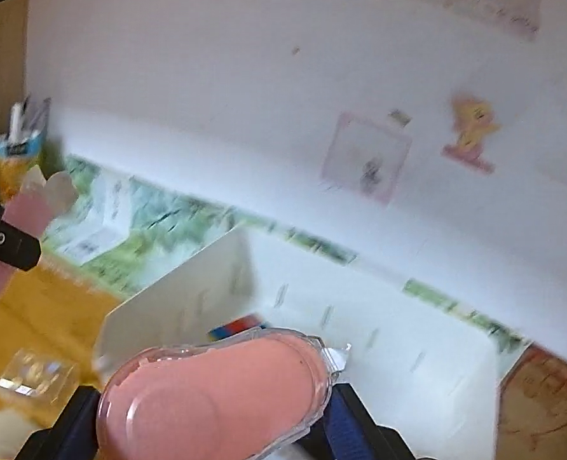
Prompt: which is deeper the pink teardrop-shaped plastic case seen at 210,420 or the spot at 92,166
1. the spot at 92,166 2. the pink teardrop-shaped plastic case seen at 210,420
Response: 1. the spot at 92,166

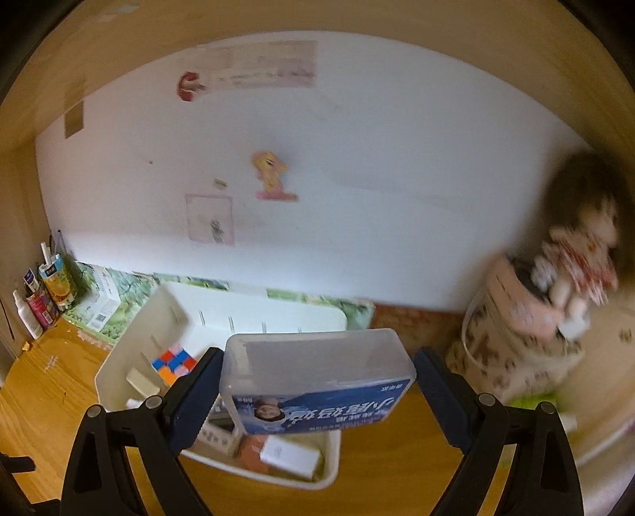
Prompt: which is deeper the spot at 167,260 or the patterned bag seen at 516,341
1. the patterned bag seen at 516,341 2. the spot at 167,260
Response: 2. the spot at 167,260

